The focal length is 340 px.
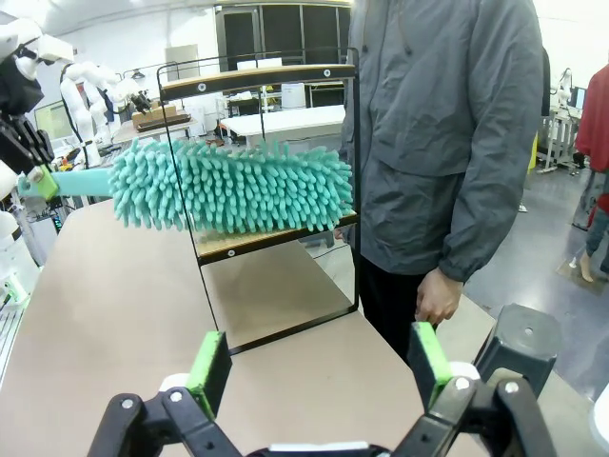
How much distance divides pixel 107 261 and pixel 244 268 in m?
0.330

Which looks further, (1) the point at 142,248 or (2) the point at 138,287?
(1) the point at 142,248

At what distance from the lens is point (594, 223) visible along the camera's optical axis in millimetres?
1480

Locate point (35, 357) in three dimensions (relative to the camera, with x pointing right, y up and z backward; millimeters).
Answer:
(-452, -203, -422)

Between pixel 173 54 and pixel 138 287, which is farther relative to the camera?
pixel 173 54

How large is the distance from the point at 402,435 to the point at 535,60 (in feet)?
1.621

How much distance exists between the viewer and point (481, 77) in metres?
0.393

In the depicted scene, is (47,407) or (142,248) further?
(142,248)

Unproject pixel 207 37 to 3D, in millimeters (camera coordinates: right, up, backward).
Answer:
(-1752, 3574, -5298)

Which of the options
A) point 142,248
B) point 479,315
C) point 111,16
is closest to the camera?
point 142,248

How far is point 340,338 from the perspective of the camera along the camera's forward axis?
1.528 ft

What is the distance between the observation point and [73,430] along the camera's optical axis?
1.047 ft

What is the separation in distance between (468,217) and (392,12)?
1.170 feet

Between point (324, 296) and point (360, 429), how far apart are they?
245 millimetres

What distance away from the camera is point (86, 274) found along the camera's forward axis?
63.4cm

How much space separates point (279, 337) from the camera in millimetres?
473

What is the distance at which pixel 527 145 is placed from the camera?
392mm

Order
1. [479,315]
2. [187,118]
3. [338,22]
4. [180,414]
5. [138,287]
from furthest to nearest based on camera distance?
[338,22], [187,118], [479,315], [138,287], [180,414]

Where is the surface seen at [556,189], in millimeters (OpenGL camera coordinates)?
(2654, 492, -2930)

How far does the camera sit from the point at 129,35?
14.447 ft

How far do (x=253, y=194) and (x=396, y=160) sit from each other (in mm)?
256

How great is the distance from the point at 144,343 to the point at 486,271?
77.46 inches

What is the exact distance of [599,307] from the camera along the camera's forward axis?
142.5 centimetres
